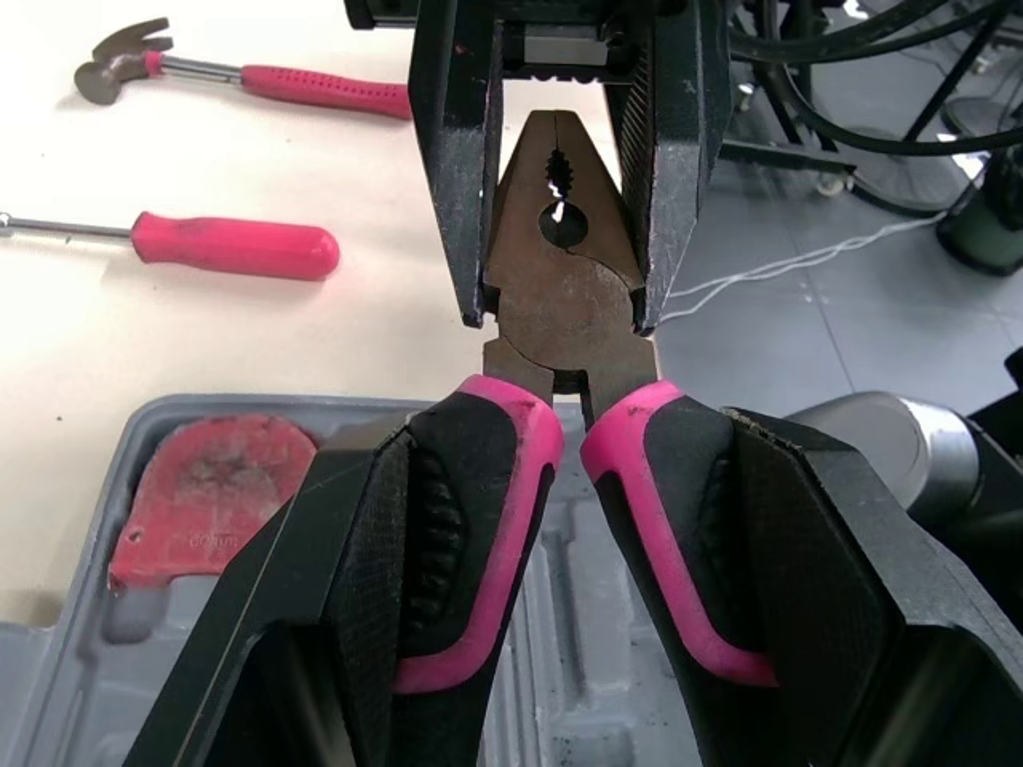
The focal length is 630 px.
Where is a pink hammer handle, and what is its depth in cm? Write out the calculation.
Location: (264, 248)
Opposite edges: (131, 235), (338, 256)
Span in the image = √((338 - 131)² + (256 - 235)²) = 208 px
Actual span ≈ 8.8 cm
Distance = focal length × actual span / span in the image = 630 × 8.8 / 208 = 26.7 cm
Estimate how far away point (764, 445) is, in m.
0.07
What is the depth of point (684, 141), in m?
0.10
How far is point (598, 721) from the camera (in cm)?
19.0
